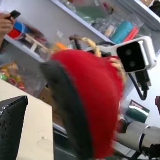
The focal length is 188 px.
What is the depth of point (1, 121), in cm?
7.3
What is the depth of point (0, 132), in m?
0.071
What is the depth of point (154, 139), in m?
0.391
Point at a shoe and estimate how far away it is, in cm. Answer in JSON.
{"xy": [88, 102], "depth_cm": 10.6}
